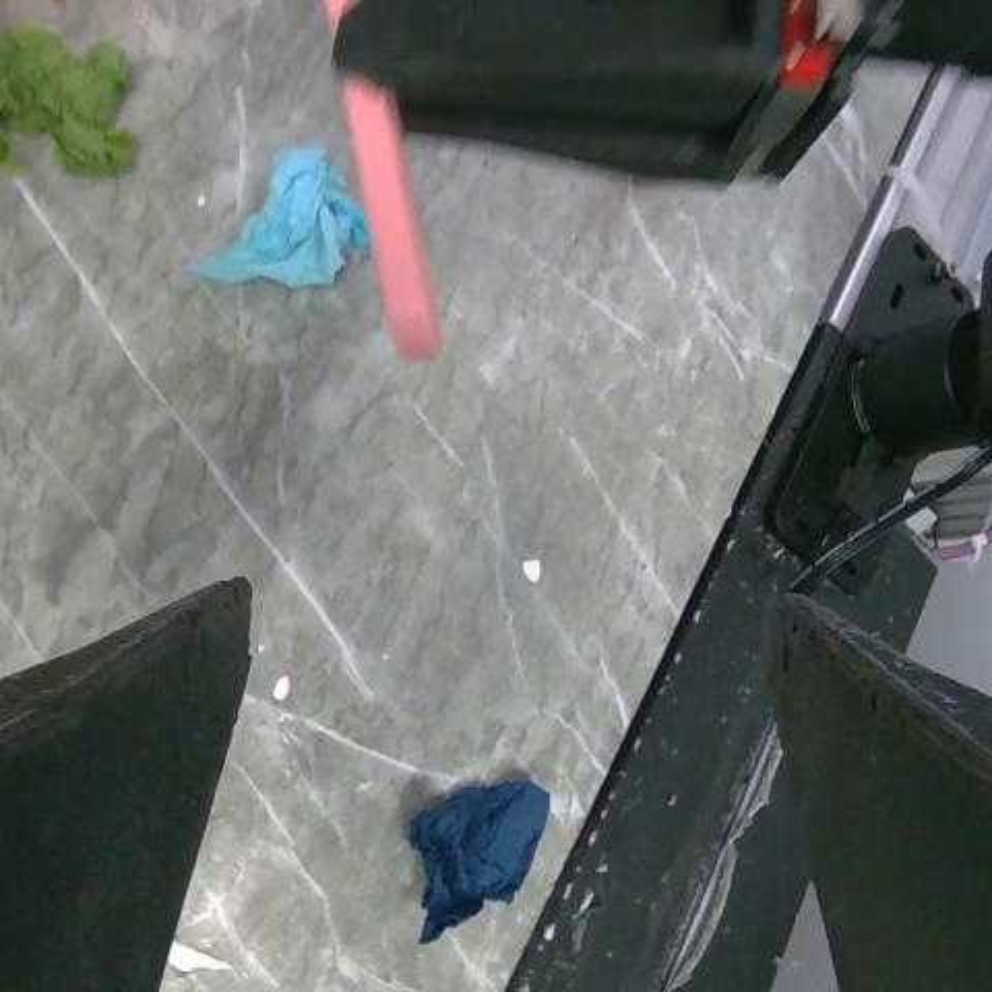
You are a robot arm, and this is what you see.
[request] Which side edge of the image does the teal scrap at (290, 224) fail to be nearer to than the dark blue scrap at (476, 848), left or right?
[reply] right
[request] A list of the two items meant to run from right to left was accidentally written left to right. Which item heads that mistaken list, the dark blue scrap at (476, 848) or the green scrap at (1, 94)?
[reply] the green scrap
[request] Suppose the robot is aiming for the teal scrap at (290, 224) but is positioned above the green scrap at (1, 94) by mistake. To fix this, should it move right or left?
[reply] right
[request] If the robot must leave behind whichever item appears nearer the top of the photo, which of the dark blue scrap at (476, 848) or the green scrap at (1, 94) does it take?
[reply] the dark blue scrap
